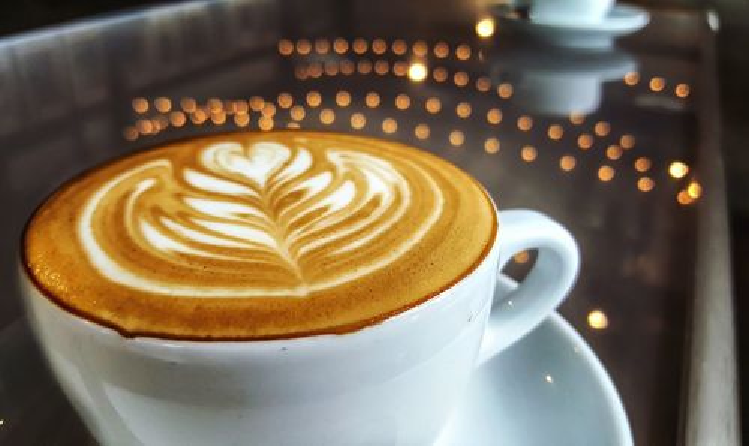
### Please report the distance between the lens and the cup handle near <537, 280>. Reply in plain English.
Roughly 8.8 inches from the viewpoint.

